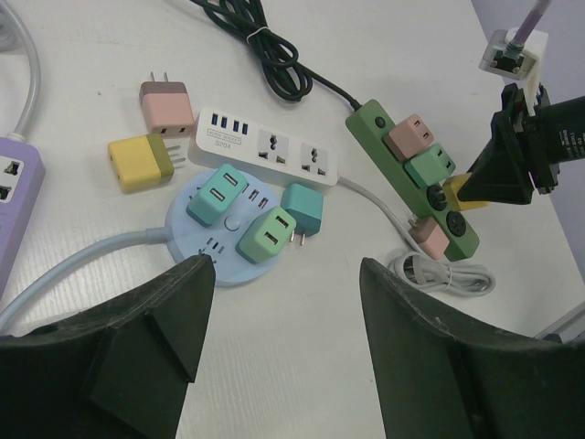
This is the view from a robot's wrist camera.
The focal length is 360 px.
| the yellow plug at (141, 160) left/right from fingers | 0.13 m to the left. |
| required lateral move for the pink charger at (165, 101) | Left. |
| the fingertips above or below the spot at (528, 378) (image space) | Above. |
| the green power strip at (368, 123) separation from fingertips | 0.34 m. |
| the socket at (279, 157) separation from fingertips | 0.23 m. |
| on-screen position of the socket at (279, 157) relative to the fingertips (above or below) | Above. |
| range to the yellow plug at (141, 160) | 0.30 m. |
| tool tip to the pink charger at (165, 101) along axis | 0.21 m. |
